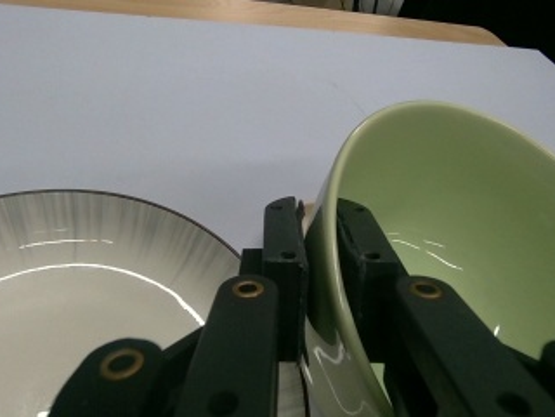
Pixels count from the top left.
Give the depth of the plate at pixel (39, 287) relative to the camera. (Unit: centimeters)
16.0 cm
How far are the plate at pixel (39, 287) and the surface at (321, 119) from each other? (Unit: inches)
9.0 in
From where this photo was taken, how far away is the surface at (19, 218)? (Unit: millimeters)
159 mm
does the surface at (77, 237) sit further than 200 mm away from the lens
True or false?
false
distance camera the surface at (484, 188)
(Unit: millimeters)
130 mm
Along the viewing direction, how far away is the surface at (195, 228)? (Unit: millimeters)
172 mm
